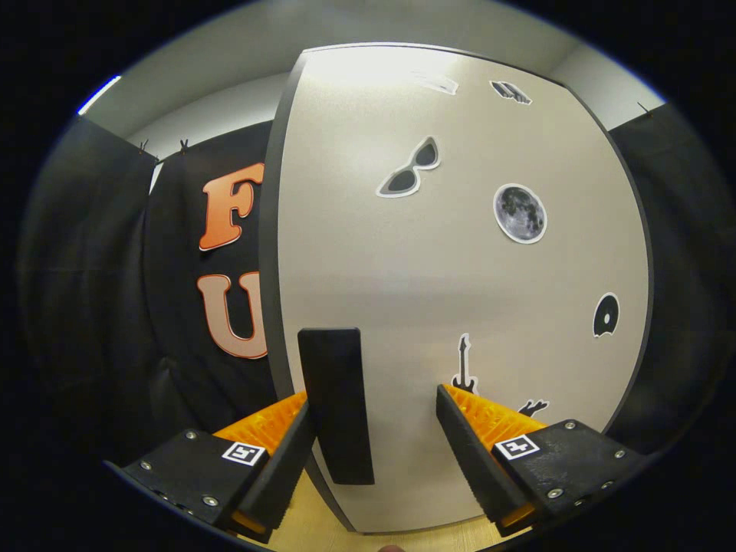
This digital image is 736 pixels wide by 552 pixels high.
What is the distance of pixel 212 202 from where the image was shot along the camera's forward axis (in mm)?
717

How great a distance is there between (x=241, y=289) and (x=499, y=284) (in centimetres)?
70.7

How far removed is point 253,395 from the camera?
2.212ft

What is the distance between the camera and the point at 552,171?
14.6 centimetres

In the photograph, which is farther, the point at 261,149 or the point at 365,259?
the point at 261,149

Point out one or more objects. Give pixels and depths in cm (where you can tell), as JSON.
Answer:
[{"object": "shoe cabinet door", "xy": [448, 268], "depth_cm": 14.5}, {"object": "black upright handle", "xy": [339, 406]}]

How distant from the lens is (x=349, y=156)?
0.147 meters

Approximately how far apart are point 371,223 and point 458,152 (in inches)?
3.46

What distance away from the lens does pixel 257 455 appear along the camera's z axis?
63 mm

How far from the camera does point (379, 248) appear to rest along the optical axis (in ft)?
0.476

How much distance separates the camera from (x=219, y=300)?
690 mm

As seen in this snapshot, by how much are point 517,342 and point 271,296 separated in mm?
164

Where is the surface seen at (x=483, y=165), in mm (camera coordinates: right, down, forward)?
(79, -90, 147)

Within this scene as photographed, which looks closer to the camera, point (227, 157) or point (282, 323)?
point (282, 323)

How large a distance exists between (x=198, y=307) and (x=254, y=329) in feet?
0.796

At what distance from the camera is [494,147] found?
0.482 ft

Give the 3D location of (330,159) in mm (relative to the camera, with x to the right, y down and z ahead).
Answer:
(-25, -88, 147)
